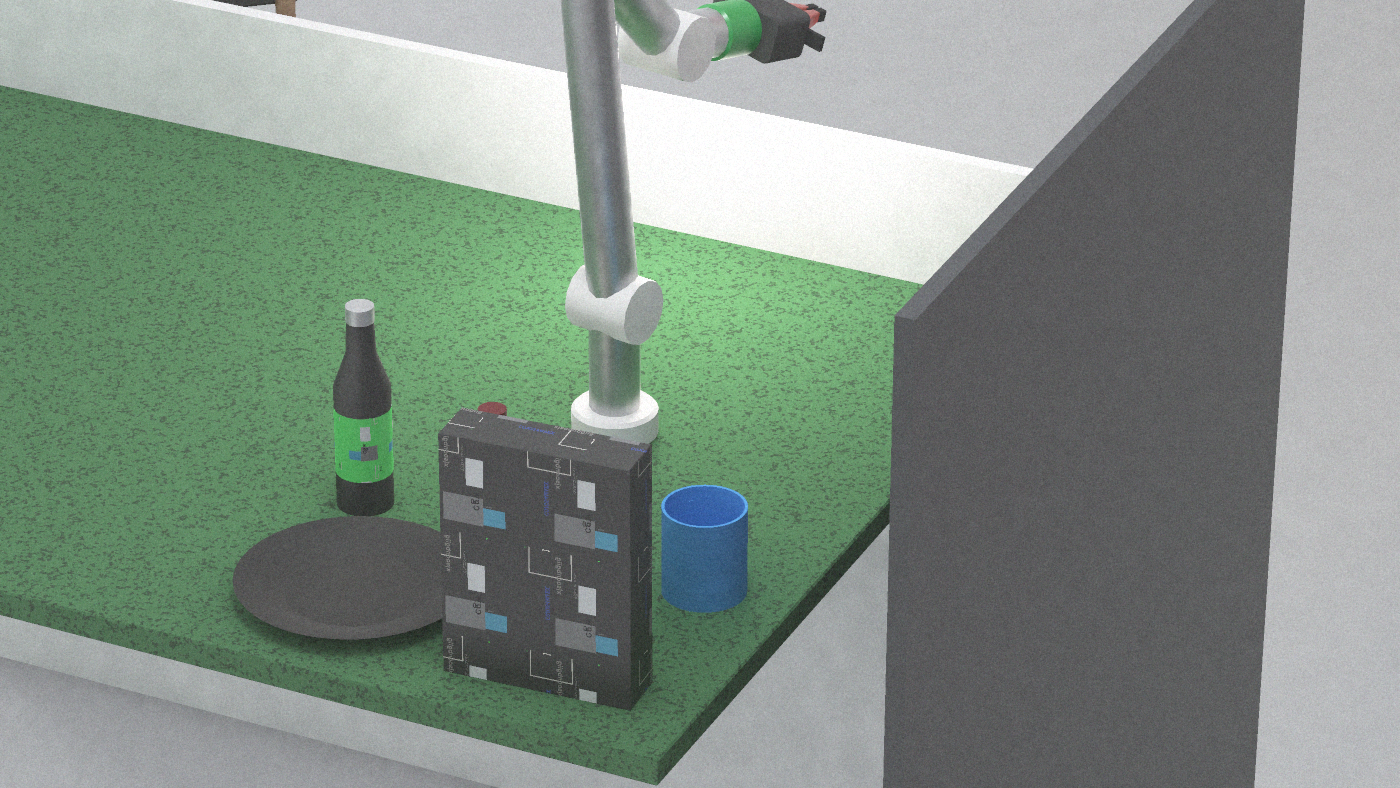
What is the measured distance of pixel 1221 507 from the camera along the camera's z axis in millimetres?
5652

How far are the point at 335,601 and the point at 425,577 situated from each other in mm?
100

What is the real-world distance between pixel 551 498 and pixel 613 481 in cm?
7.2

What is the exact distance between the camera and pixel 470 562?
507.7 cm

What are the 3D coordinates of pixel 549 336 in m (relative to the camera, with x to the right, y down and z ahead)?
(-0.166, -0.063, 5.771)

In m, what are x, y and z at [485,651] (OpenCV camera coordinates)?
(-0.210, 0.252, 5.119)

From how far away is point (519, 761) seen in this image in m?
6.45

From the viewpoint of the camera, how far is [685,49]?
544.9 cm

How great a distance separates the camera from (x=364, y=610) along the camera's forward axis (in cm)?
524.4

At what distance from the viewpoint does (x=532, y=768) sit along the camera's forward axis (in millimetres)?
6446

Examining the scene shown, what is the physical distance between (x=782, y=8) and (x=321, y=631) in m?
0.89

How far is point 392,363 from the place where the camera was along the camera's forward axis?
18.746 feet

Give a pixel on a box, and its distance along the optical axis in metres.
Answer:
(546, 557), 5.040 metres

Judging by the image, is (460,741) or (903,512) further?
(460,741)

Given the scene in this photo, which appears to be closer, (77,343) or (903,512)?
(903,512)

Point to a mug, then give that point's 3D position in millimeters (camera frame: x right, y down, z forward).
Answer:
(704,548), at (4, 154, 5215)

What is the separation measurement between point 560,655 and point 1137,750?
77.1 cm

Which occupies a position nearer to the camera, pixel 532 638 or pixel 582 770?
pixel 532 638

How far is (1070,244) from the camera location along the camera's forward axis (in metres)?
5.00
